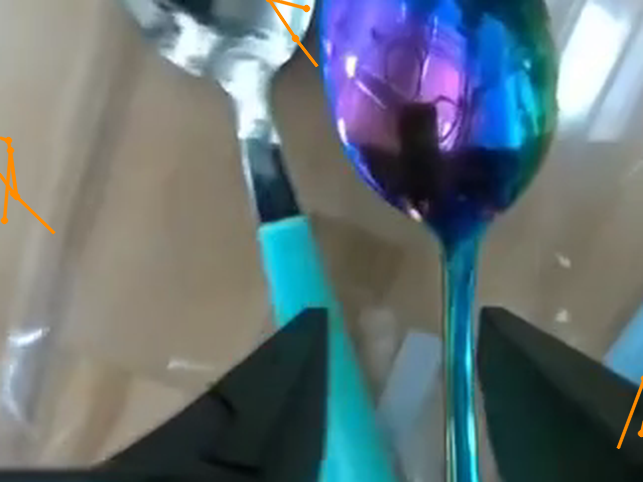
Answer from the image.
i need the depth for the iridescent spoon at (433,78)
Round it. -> The depth is 11 centimeters.
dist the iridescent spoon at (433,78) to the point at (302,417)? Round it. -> About 6 centimeters.
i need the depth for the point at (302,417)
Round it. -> Roughly 8 centimeters from the viewpoint.
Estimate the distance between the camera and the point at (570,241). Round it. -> About 14 centimeters from the camera.
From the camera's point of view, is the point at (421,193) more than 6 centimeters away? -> Yes.
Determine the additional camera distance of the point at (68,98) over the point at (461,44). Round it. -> by 3 centimeters
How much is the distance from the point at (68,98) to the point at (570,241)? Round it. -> I'd say 11 centimeters.
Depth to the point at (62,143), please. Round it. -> The point at (62,143) sits about 14 centimeters away.
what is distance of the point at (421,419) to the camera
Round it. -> The camera is 15 centimeters from the point at (421,419).
